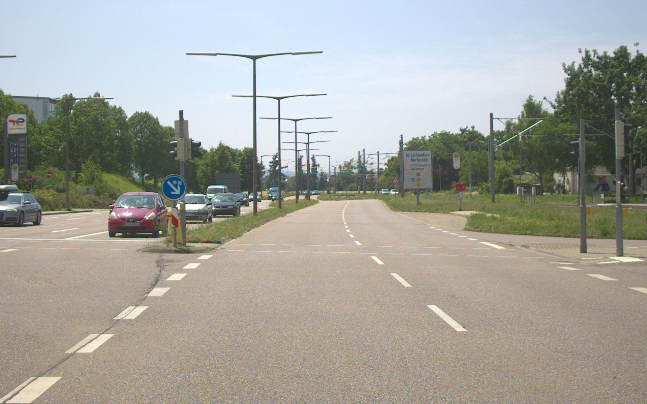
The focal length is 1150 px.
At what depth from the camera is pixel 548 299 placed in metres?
16.7

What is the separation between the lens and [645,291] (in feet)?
60.0

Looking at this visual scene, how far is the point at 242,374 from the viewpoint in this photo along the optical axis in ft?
31.7

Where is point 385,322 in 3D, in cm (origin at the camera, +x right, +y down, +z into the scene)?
(75, 145, 1352)

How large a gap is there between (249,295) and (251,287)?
137 centimetres

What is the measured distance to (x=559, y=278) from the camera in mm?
20738

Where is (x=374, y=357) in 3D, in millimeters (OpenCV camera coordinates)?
(486, 1442, 10514)

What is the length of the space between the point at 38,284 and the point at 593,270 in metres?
10.7

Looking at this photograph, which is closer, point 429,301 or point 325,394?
point 325,394

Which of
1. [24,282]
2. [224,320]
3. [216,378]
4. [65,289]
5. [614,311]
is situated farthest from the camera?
[24,282]

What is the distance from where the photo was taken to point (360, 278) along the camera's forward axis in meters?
20.3

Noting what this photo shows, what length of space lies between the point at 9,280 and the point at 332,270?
20.0 feet

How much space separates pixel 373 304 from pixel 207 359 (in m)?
5.54

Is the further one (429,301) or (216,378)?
(429,301)

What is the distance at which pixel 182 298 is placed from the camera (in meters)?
16.5

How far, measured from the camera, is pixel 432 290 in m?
18.1

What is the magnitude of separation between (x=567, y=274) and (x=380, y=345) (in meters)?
11.0

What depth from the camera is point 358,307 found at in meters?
15.3

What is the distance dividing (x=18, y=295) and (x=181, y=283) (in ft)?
9.93

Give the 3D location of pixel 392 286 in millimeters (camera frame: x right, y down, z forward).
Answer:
(1153, 1417, 18624)

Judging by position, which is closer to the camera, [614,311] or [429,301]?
[614,311]

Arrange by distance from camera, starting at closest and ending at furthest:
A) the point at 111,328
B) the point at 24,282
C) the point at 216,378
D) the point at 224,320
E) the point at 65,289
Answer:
the point at 216,378
the point at 111,328
the point at 224,320
the point at 65,289
the point at 24,282

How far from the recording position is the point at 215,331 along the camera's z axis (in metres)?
12.6
